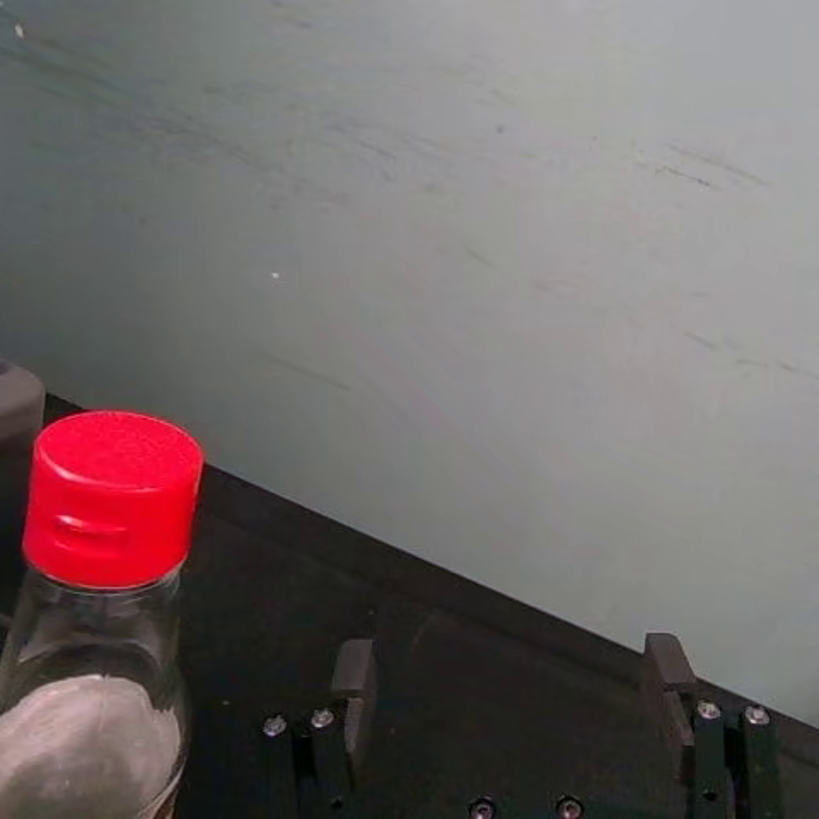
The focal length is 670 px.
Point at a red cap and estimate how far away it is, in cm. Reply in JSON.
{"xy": [113, 473], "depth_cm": 11.4}
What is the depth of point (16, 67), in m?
0.684
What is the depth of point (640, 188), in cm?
59.1
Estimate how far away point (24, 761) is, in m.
0.135
